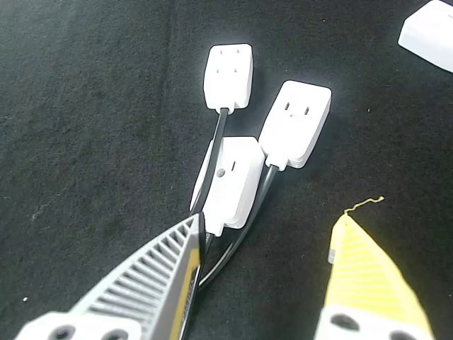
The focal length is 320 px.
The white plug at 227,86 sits 7.8 inches from the camera.
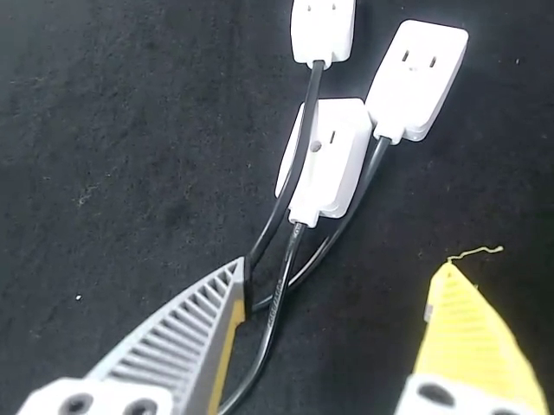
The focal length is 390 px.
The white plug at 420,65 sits 6.6 inches from the camera.
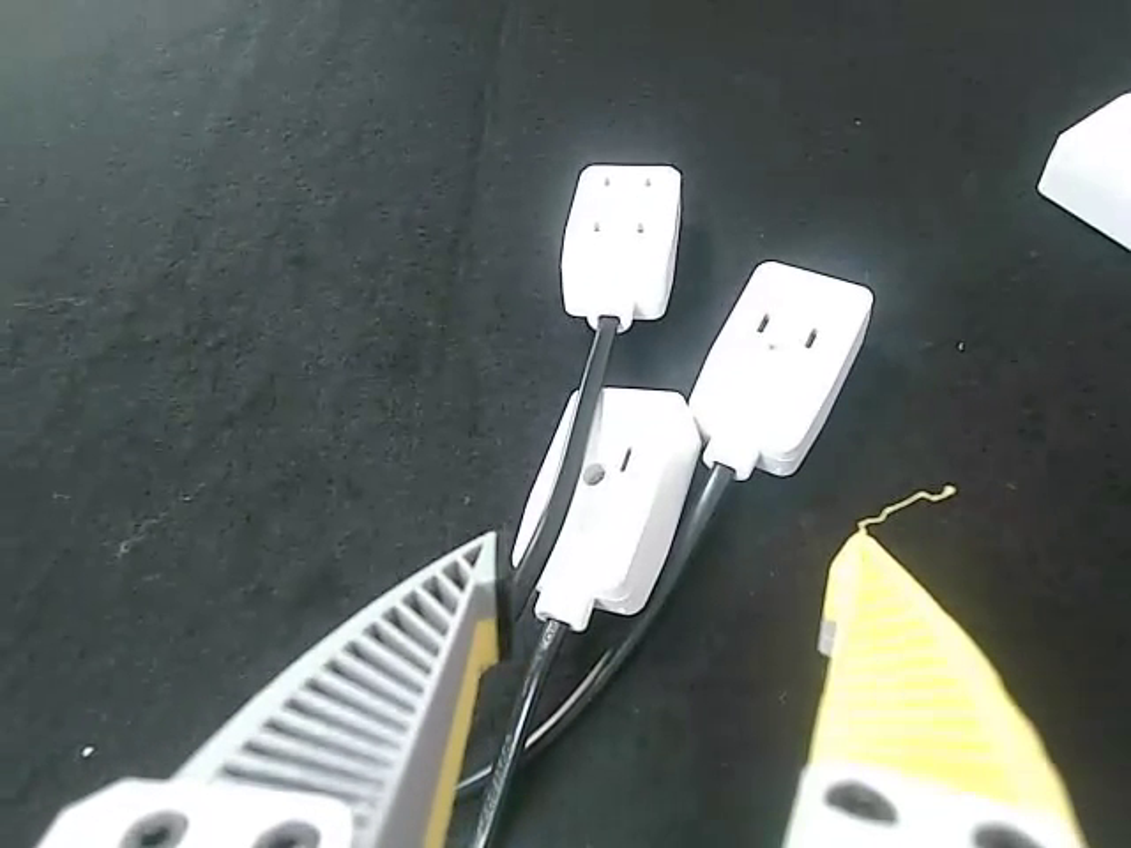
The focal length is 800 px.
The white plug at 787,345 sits 7.4 inches from the camera.
